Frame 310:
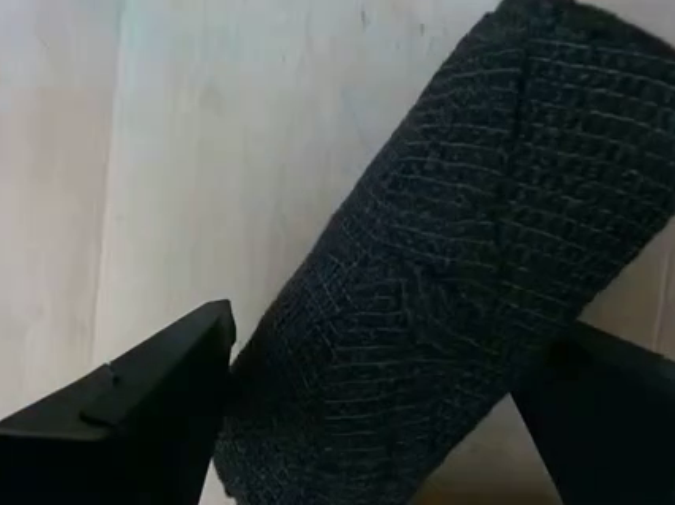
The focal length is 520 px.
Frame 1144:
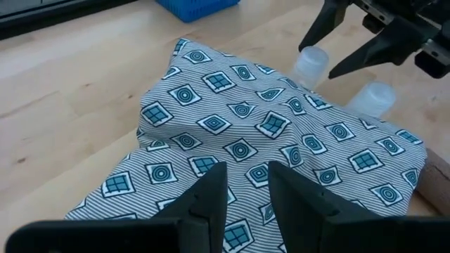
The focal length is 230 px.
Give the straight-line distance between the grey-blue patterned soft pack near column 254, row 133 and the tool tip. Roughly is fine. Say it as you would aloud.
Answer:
six centimetres
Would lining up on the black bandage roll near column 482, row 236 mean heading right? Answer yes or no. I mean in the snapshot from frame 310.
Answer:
yes
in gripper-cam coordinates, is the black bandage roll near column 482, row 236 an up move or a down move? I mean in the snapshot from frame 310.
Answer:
up
